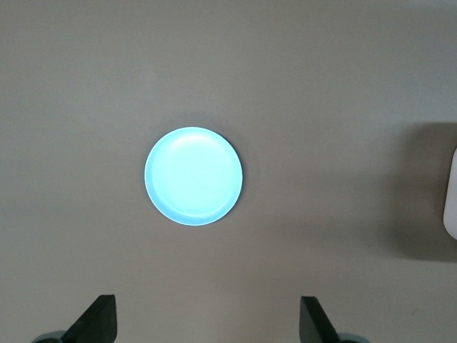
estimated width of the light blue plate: 18.5 cm.
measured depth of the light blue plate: 59.6 cm.
